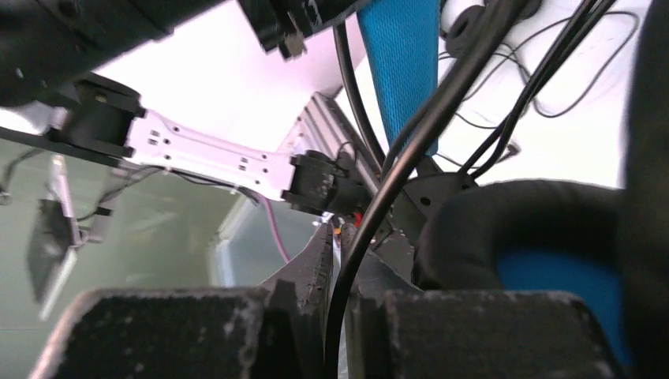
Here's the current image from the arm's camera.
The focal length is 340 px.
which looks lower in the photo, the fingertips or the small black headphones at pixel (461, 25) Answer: The fingertips are lower in the photo.
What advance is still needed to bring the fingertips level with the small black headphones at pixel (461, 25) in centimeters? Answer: Approx. 37 cm.
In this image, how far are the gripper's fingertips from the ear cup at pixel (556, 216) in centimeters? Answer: Looks like 8 cm.
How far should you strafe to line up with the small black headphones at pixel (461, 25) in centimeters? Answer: About 17 cm right, I think.
